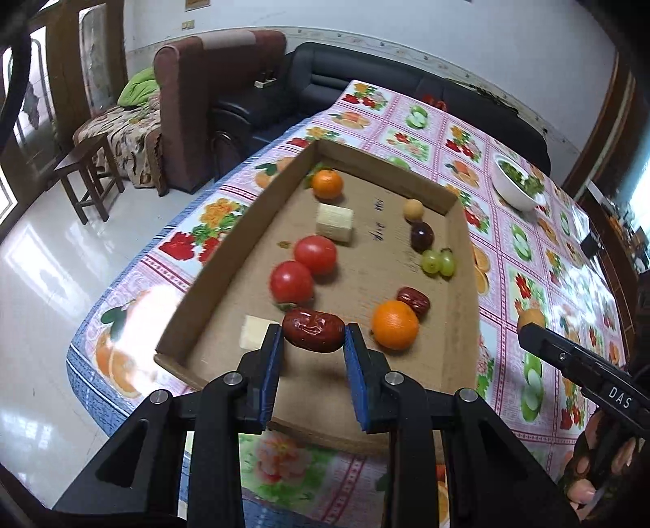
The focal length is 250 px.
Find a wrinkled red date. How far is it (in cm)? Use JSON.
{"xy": [308, 329], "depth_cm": 11.4}
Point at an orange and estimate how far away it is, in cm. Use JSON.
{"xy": [396, 325], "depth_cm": 16.1}
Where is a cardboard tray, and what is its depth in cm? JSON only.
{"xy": [197, 349], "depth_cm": 15.9}
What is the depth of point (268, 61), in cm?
119.3
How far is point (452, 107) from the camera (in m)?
1.054
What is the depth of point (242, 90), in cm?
114.4
